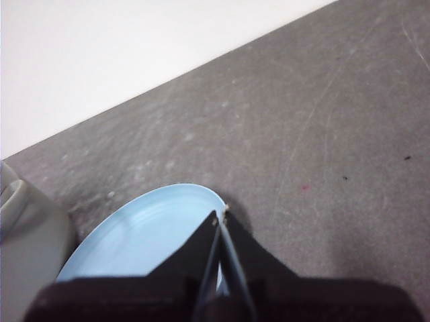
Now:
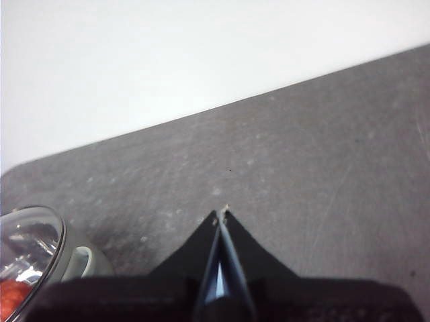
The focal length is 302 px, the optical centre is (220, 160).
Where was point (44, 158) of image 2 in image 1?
[25, 149]
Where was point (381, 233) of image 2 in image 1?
[367, 131]
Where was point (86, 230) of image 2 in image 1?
[55, 199]
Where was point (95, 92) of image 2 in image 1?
[65, 68]
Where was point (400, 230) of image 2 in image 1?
[389, 123]
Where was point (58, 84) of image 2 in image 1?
[27, 65]
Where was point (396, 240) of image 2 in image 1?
[386, 133]
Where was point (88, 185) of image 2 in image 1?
[62, 161]
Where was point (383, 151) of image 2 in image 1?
[367, 60]
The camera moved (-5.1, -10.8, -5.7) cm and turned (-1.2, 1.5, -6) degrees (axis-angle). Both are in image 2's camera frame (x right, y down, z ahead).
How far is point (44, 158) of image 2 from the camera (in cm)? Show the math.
In image 1: (25, 149)
Lens distortion: small
With the camera's turn undone = (25, 149) rotated by (1.2, -1.5, 6) degrees = (16, 121)
Disparity in y = 121 - 158 = -37 px
Pixels from centre = 121 - 160 = -39 px
Depth = (focal length * move down - pixels from centre * move ahead) / disparity = (302 * (-10.8) - (-39) * (-5.7)) / (-37) = (-3261.6 - 222.3) / (-37) = -3483.9 / (-37) = 94.2 cm
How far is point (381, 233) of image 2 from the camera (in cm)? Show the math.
In image 1: (367, 131)
Lens distortion: small
With the camera's turn undone = (367, 131) rotated by (1.2, -1.5, 6) degrees = (360, 140)
Disparity in y = 140 - 233 = -93 px
Pixels from centre = 140 - 160 = -20 px
Depth = (focal length * move down - pixels from centre * move ahead) / disparity = (302 * (-10.8) - (-20) * (-5.7)) / (-93) = (-3261.6 - 114) / (-93) = -3375.6 / (-93) = 36.3 cm
